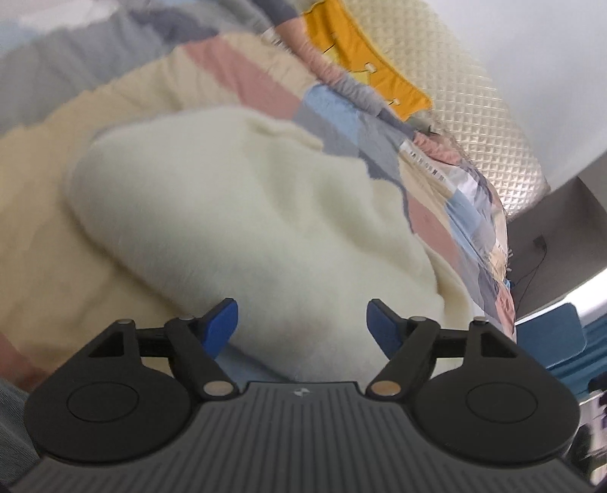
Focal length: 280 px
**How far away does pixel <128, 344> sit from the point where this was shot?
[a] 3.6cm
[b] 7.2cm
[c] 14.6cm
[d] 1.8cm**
b

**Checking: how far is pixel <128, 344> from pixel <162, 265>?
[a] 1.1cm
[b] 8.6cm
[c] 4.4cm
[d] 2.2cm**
b

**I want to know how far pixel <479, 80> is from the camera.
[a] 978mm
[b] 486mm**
a

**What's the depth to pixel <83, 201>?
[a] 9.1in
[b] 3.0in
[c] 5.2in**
c

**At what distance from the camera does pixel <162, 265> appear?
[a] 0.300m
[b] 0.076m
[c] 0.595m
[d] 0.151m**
d

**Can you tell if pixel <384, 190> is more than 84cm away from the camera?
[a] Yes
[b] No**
b

